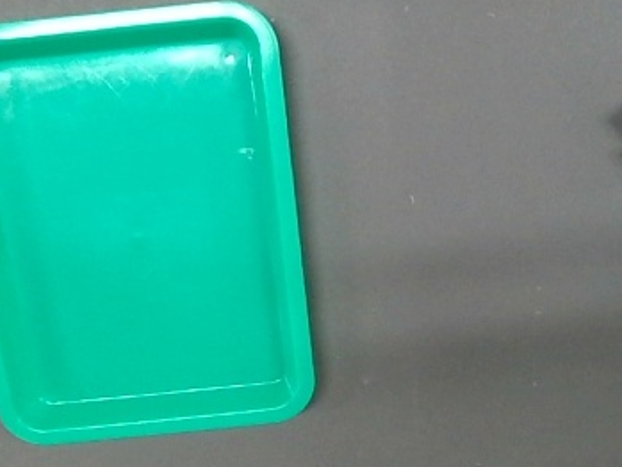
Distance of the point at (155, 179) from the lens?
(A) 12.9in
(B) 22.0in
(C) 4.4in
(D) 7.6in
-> (B)
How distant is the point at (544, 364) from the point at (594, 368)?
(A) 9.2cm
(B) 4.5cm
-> (B)
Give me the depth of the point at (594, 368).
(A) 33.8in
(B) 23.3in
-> (B)
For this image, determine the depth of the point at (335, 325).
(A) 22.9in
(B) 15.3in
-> (A)
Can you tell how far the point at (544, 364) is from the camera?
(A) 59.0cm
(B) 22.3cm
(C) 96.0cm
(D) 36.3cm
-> (A)
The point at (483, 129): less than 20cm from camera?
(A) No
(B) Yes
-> (A)
